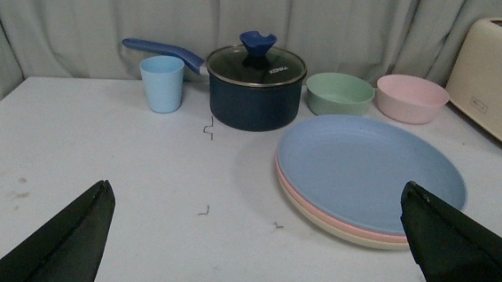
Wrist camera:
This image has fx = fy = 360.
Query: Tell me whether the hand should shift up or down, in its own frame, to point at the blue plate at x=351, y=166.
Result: Down.
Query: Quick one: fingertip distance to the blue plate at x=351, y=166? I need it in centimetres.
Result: 43.2 cm.
